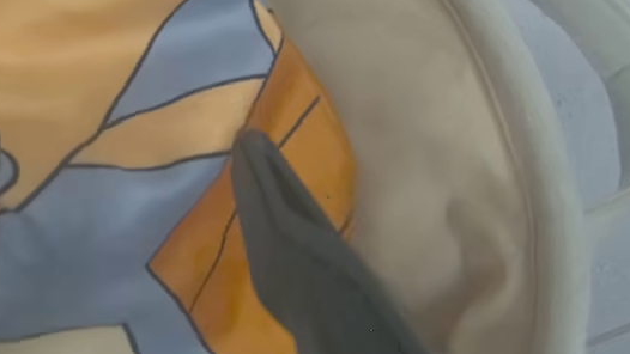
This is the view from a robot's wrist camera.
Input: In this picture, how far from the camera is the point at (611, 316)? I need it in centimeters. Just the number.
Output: 50.4
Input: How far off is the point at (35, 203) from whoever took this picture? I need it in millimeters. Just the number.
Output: 115
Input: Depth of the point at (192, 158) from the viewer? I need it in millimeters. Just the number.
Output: 145
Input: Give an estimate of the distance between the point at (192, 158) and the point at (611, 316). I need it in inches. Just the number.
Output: 17.2
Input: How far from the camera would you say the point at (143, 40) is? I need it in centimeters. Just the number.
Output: 15.0
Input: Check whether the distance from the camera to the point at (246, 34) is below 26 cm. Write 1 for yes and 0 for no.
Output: 1
